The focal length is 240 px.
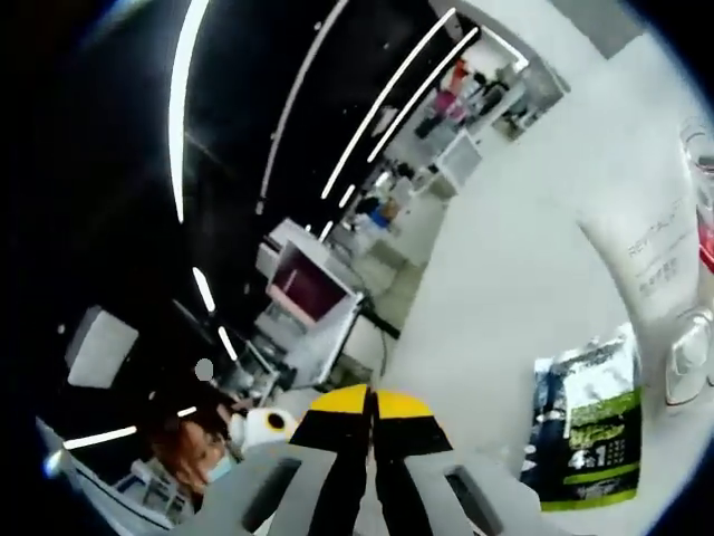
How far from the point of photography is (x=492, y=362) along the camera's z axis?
26.9 cm

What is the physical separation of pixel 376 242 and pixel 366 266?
51.0 cm

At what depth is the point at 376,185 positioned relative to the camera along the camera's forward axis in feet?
14.269

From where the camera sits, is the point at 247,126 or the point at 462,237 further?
the point at 247,126

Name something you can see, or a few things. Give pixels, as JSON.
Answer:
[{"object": "clear pump bottle", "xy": [688, 356]}, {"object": "dark-and-green sachet", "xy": [586, 418]}, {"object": "white tube", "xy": [653, 250]}]

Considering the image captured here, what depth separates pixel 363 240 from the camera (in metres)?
3.397

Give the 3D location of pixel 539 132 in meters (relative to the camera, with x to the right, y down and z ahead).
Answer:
(0.565, -0.495, 0.530)

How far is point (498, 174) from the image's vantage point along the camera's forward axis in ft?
2.221

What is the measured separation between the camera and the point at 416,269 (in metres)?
3.181

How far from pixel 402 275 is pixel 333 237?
177.6 cm

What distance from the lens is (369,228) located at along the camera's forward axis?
10.406 ft

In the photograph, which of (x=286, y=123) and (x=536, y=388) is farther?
(x=286, y=123)

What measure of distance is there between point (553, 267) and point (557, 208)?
14.1 centimetres

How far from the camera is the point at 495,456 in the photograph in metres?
0.164

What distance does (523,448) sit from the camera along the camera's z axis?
14.5 cm

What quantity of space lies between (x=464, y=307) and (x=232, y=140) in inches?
118.29

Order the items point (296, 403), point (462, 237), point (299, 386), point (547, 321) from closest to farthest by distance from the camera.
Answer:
point (547, 321), point (299, 386), point (462, 237), point (296, 403)

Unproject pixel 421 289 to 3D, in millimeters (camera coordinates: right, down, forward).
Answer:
(143, 30, 670)
